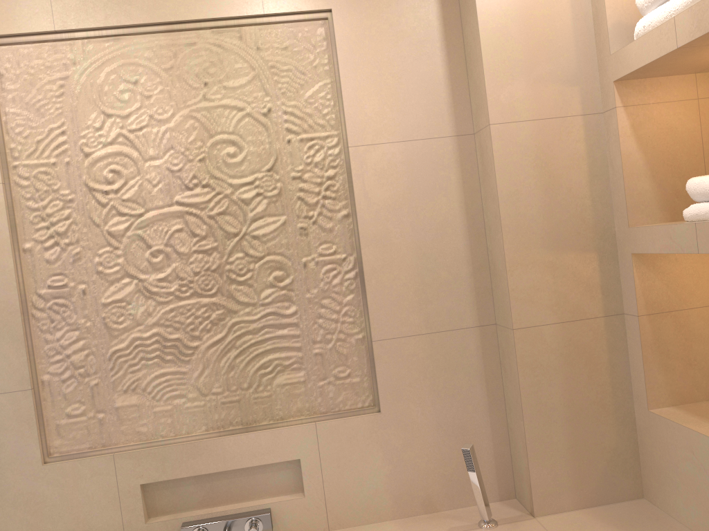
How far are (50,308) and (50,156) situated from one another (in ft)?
1.56

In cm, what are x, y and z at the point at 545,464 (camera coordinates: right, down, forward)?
(60, 63, 193)

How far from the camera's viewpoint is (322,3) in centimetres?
197

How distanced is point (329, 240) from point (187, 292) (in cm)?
49

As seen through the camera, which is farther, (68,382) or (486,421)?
(486,421)

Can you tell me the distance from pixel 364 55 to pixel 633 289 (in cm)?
112

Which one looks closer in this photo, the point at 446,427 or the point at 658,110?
the point at 658,110

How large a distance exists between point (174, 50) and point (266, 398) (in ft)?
3.79

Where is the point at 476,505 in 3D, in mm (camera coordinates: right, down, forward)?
(409, 807, 2066)

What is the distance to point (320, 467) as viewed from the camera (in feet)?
6.57

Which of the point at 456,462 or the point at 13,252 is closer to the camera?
the point at 13,252

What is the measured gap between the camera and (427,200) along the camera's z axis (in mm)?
2026

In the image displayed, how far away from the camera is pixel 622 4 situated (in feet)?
6.07

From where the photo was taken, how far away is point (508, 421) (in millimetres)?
2063

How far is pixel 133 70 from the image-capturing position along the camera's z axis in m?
1.93

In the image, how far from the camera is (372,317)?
6.60ft

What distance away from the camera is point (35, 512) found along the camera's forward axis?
1.90m

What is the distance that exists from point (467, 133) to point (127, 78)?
1106 mm

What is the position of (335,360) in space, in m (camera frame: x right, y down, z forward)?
(-0.06, 0.31, 2.03)

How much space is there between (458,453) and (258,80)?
1.40 meters

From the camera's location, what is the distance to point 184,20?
193cm
